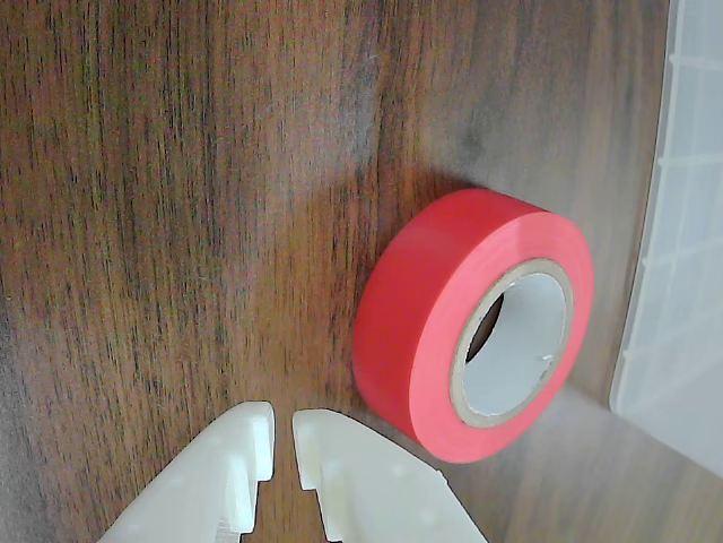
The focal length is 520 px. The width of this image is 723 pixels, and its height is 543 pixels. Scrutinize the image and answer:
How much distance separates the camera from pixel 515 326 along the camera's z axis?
0.663ft
